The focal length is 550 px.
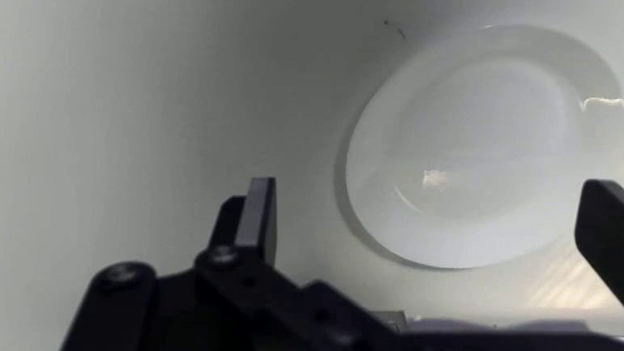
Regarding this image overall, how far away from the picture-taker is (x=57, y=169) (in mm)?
361

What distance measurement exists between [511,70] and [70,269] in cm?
33.6

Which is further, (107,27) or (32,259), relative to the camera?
(32,259)

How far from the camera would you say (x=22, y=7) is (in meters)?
0.301

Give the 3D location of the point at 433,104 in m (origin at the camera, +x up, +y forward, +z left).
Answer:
(0.046, 0.358, -0.079)

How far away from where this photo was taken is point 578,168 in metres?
0.398

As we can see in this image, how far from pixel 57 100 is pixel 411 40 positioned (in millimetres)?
218

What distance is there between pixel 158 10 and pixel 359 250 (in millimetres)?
225

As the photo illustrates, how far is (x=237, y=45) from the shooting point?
0.324m

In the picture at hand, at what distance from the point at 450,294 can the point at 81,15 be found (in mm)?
339

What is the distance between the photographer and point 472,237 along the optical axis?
0.419m

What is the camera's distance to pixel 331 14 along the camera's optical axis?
1.046 ft

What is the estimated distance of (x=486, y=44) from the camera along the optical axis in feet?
1.103

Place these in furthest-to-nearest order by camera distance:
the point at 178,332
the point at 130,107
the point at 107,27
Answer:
the point at 130,107, the point at 107,27, the point at 178,332

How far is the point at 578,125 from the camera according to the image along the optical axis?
379 mm

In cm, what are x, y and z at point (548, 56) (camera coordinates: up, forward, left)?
(7.6, 34.5, -15.0)

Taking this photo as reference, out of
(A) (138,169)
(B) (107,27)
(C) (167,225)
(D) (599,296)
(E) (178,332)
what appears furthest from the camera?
(D) (599,296)

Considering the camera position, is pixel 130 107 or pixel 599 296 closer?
pixel 130 107

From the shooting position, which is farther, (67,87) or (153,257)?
(153,257)

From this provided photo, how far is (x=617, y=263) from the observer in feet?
0.468

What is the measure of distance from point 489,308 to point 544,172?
0.134m

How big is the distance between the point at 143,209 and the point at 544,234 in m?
0.294

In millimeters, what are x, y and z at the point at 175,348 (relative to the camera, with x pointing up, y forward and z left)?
(-34, 114, 27)
